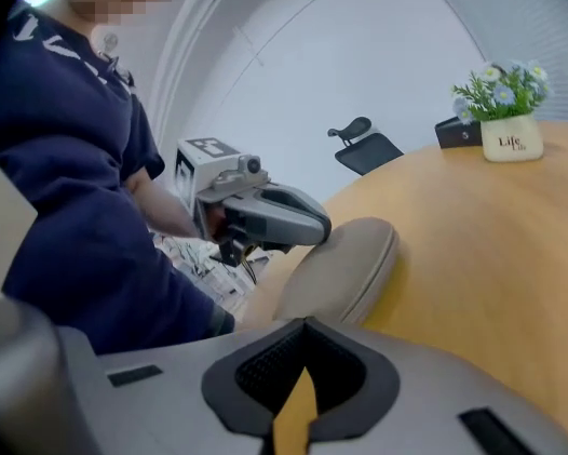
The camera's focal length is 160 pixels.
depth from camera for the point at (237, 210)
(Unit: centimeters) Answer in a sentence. It's about 15.9cm away.
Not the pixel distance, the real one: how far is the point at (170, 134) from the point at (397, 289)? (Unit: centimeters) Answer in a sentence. The distance is about 385.7cm.
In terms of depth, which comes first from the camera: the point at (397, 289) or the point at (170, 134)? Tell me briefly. The point at (397, 289).
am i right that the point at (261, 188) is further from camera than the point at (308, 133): No
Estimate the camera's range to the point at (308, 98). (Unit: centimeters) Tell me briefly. About 120.5cm.
